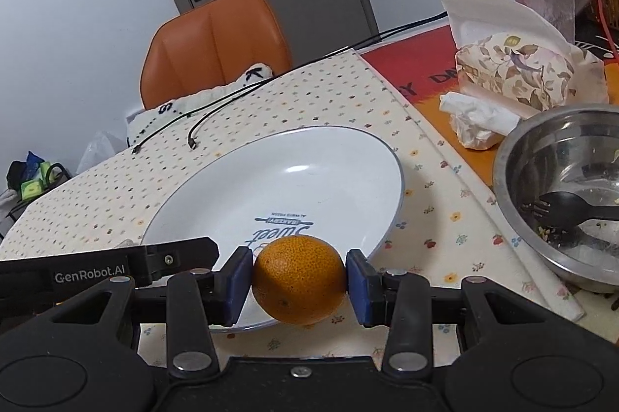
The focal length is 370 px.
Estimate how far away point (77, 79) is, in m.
1.60
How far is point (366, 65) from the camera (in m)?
0.52
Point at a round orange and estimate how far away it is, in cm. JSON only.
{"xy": [299, 279], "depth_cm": 11.8}
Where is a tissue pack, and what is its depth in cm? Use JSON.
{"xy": [513, 74], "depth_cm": 27.1}
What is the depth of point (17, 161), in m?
1.62
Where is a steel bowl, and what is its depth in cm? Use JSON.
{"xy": [587, 197], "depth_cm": 18.1}
